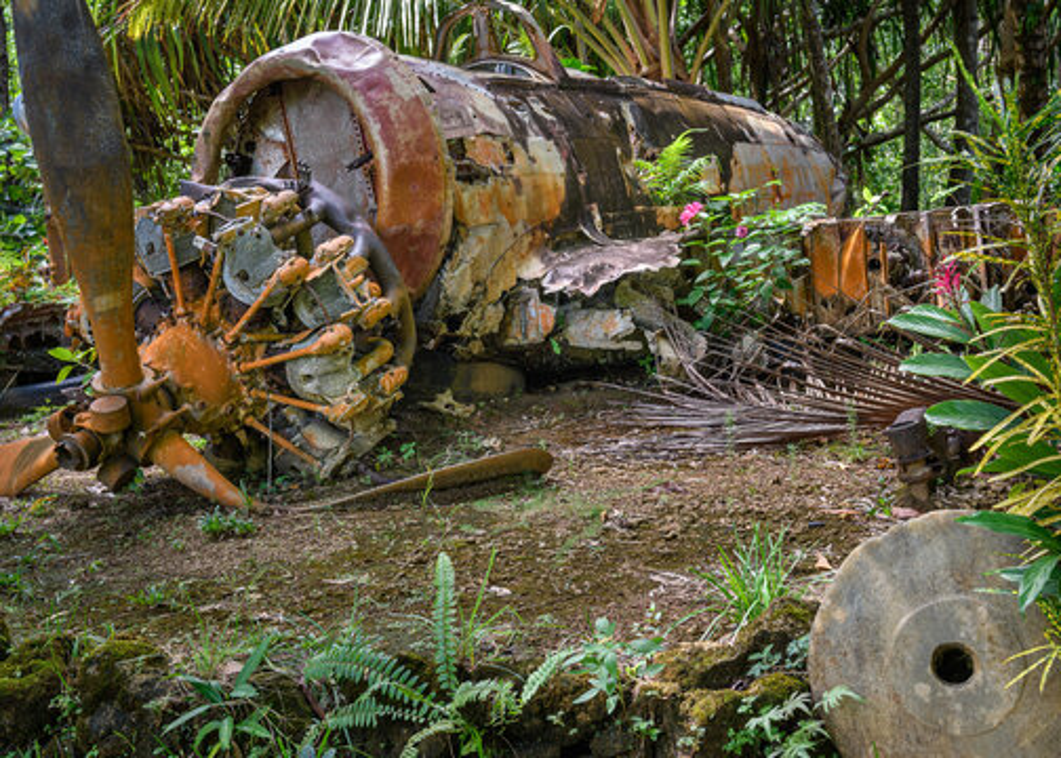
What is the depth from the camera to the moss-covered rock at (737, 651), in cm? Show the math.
Edge pixels: (655, 679), (817, 605)
True size across the line of sight ≈ 33.3 cm
Size in the image = √((817 − 655)² + (679 − 605)²) = 178 px
Focal length ≈ 980 px
Depth = focal length × true size / size in the image = 980 × 33.3 / 178 = 183.3 cm
